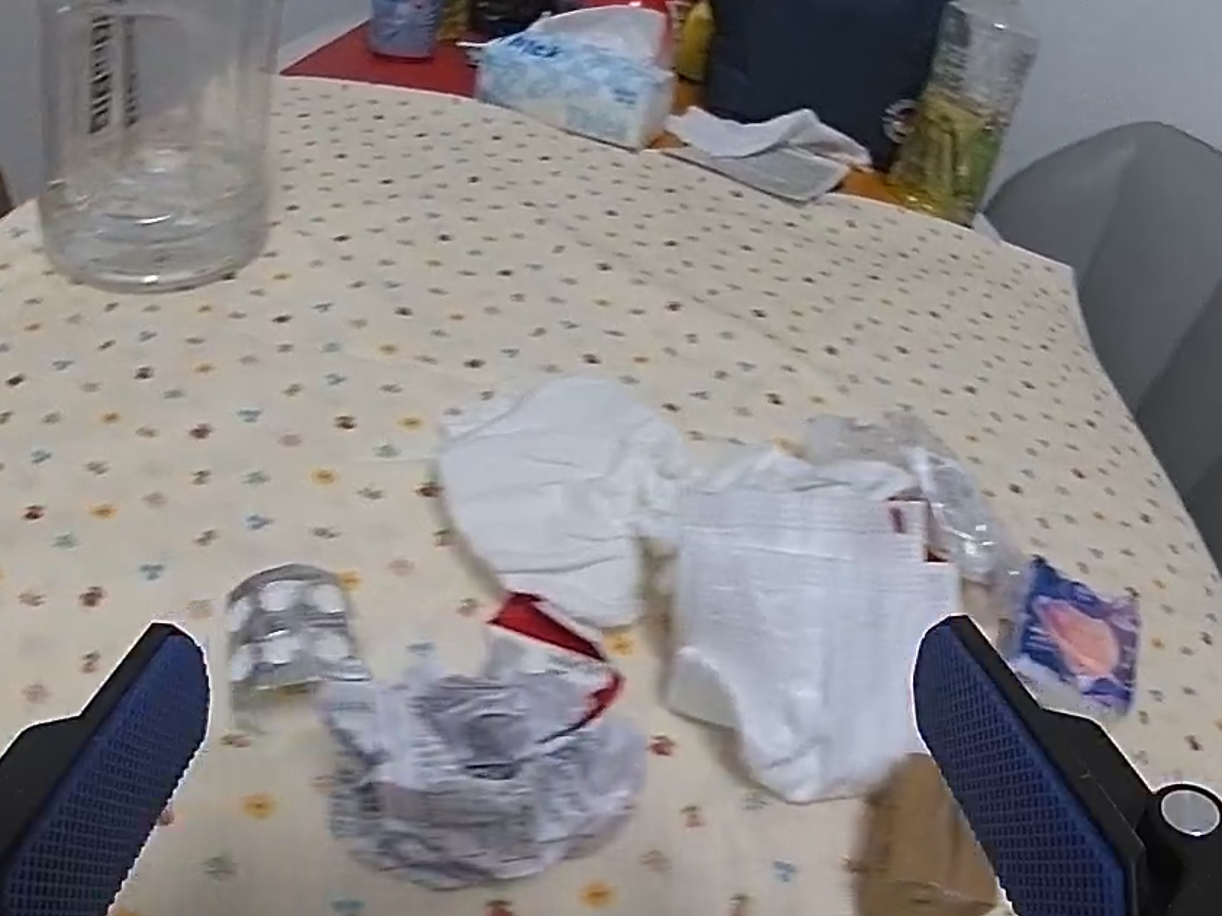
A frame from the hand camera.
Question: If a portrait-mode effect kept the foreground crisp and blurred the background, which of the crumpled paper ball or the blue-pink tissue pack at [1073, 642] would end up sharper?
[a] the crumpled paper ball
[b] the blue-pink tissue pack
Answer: a

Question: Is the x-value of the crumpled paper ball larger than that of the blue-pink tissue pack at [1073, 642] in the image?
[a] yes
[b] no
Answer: b

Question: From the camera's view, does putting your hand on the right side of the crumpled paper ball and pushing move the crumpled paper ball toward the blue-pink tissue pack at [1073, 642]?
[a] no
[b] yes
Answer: a

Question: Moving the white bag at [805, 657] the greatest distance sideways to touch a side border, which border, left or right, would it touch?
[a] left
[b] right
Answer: a

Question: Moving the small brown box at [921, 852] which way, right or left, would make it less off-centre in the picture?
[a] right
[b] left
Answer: b

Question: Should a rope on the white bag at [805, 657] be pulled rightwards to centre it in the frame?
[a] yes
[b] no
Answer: b

